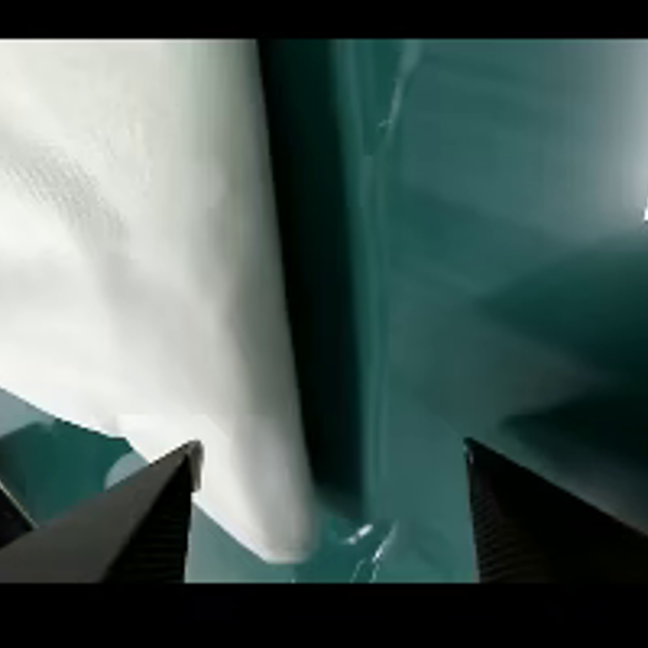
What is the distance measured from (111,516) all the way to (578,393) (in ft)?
0.304

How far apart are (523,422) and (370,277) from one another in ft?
0.153

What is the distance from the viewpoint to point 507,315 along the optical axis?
0.507 feet

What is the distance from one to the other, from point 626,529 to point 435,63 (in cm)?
8.9

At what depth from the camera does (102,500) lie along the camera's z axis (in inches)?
5.10

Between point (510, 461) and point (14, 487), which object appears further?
point (14, 487)

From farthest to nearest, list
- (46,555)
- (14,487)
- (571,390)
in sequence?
(14,487) → (571,390) → (46,555)

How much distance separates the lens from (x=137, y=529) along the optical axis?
0.123 m

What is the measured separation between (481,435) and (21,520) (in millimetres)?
438

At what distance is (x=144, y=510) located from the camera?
0.419 feet

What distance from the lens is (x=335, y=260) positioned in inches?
6.76

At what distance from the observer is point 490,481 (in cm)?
15.6

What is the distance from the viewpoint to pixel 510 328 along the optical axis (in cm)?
15.5

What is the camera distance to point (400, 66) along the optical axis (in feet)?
0.466

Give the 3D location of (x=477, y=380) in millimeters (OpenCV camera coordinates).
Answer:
(34, 13, 167)

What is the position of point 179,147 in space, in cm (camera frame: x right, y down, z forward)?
(-2.9, -3.5, 14.9)

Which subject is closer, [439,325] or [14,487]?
[439,325]

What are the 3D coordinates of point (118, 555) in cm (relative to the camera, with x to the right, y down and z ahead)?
(-3.3, 3.7, 11.5)

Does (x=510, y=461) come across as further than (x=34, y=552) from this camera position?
Yes

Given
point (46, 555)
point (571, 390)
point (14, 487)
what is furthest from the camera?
point (14, 487)

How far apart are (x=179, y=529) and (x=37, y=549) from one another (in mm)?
44

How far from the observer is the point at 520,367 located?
6.21 inches

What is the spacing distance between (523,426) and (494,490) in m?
0.017
